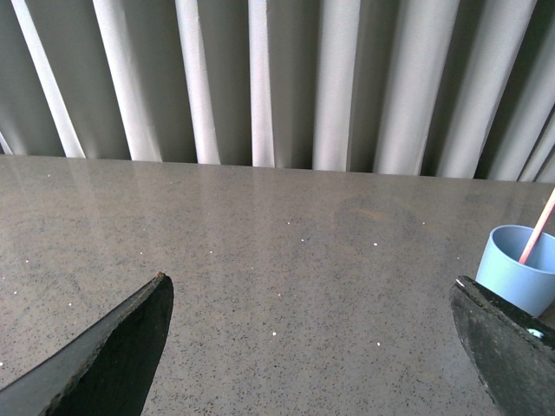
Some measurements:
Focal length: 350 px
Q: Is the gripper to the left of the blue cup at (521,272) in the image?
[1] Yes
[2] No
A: 1
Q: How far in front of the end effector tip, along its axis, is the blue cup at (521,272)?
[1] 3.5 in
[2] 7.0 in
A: 2
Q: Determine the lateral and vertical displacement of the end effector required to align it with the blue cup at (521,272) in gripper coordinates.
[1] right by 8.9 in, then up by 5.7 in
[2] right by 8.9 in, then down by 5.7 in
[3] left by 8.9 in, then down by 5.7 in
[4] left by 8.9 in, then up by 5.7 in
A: 2
